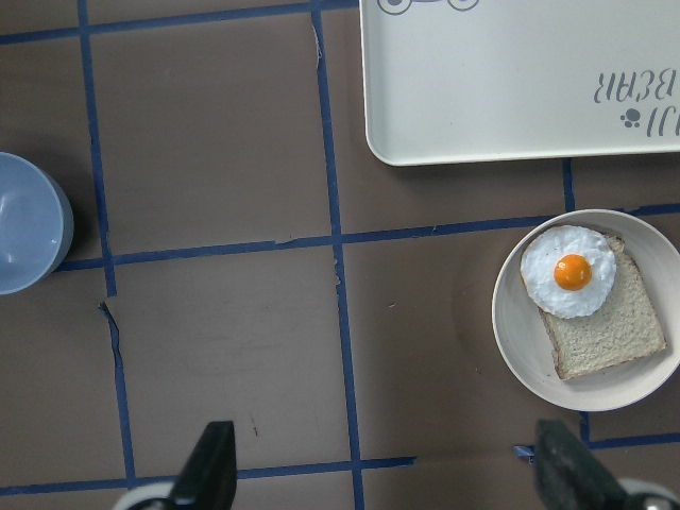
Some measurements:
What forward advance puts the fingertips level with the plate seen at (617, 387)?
About 12.7in, forward only.
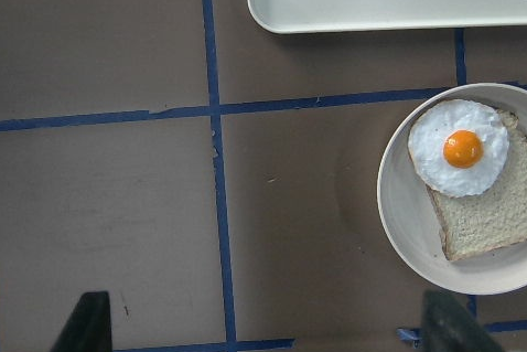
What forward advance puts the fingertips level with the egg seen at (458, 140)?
About 12.0in, forward only.
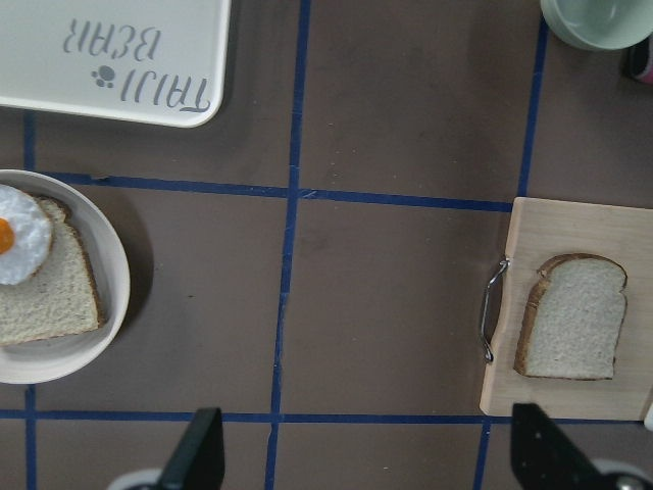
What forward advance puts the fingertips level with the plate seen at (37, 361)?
About 11.1in, forward only.
